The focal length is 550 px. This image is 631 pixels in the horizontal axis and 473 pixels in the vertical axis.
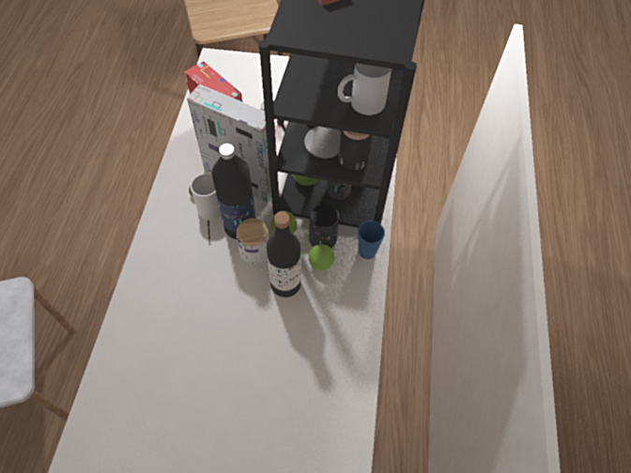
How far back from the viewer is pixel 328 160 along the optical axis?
1.319 m

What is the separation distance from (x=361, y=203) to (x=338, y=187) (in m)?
0.089

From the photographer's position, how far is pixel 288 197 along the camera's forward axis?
1.482 m

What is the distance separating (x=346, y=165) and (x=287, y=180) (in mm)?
263

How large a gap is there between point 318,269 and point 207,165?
434 millimetres

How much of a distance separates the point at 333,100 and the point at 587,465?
1703mm

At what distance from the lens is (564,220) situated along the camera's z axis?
8.467ft

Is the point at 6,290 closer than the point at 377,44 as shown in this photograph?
No

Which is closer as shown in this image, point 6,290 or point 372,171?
point 372,171

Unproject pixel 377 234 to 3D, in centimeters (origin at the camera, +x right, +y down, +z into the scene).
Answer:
(15.6, -0.6, 137.2)

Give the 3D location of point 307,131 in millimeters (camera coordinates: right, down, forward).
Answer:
(-20, -263, 1366)

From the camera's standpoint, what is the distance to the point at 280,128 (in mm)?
1630

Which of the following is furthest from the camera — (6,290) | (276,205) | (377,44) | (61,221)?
(61,221)

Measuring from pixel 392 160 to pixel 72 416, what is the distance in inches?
35.26

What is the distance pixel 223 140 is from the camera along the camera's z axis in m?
1.349

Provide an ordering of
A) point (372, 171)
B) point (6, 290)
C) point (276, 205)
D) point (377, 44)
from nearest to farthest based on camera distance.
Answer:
point (377, 44), point (372, 171), point (276, 205), point (6, 290)

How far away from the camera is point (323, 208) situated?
1.349m

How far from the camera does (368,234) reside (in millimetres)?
1389

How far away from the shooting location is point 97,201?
258.6 cm

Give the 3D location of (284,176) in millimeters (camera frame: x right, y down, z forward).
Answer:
(-89, -169, 1536)

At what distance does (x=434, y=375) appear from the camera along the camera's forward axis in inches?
83.28

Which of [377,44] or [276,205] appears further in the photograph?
[276,205]

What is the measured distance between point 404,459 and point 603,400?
820 millimetres
